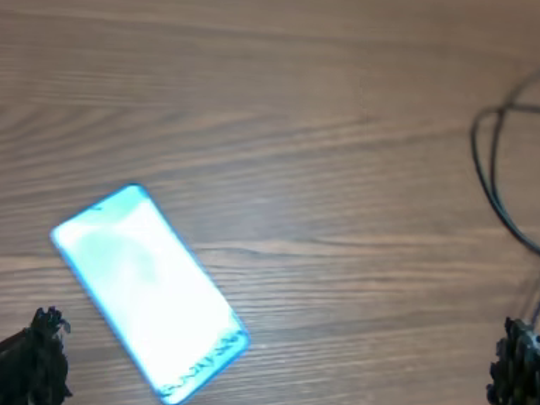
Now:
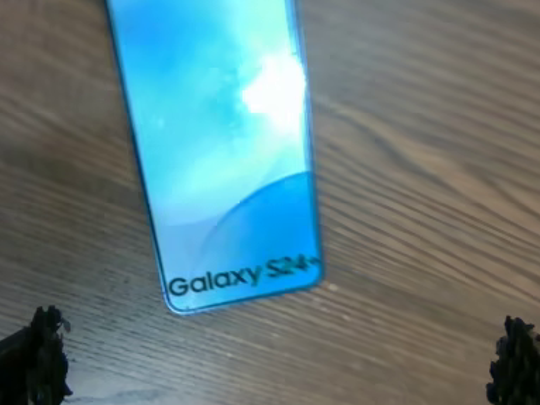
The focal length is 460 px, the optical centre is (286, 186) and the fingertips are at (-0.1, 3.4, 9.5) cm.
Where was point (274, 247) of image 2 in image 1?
[210, 336]
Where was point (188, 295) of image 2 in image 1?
[176, 392]
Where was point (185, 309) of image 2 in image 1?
[178, 403]
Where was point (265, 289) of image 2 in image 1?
[219, 365]
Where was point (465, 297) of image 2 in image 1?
[345, 311]
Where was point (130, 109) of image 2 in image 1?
[95, 301]
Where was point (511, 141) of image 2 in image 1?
[312, 215]
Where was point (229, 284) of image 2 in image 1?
[197, 372]
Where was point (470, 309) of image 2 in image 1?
[352, 317]
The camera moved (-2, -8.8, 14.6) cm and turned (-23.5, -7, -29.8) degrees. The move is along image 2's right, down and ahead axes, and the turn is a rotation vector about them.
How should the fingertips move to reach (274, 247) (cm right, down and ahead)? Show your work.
Match in image 1: (210, 336)
Lens distortion: small
With the camera's turn undone = (210, 336) rotated by (23.5, 7, 29.8) degrees = (253, 109)
Parallax in y = 109 - 247 = -138 px
Pixels from centre = 109 - 186 = -77 px
Depth = (focal length * move down - pixels from centre * move ahead) / parallax = (460 * (-8.8) - (-77) * 14.6) / (-138) = (-4048 - (-1124.2)) / (-138) = -2923.8 / (-138) = 21.2 cm
Right of the camera = (x - centre x) * depth / focal length = (274 - 286) * 21.2 / 460 = -0.6 cm
Down from the camera = (y - centre y) * depth / focal length = (247 - 186) * 21.2 / 460 = 2.8 cm
Offset = (right, down, depth) - fingertips = (-0.6, 2.8, 21.2) - (-0.1, 3.4, 9.5) = (-0.5, -0.6, 11.7) cm
Between the fingers? no
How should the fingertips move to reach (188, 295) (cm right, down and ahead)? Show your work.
Match in image 1: (176, 392)
Lens distortion: small
With the camera's turn undone = (176, 392) rotated by (23.5, 7, 29.8) degrees = (204, 137)
Parallax in y = 137 - 295 = -158 px
Pixels from centre = 137 - 186 = -49 px
Depth = (focal length * move down - pixels from centre * move ahead) / parallax = (460 * (-8.8) - (-49) * 14.6) / (-158) = (-4048 - (-715.4)) / (-158) = -3332.6 / (-158) = 21.1 cm
Right of the camera = (x - centre x) * depth / focal length = (188 - 286) * 21.1 / 460 = -4.5 cm
Down from the camera = (y - centre y) * depth / focal length = (295 - 186) * 21.1 / 460 = 5.0 cm
Offset = (right, down, depth) - fingertips = (-4.5, 5.0, 21.1) - (-0.1, 3.4, 9.5) = (-4.4, 1.6, 11.6) cm
Between the fingers? no
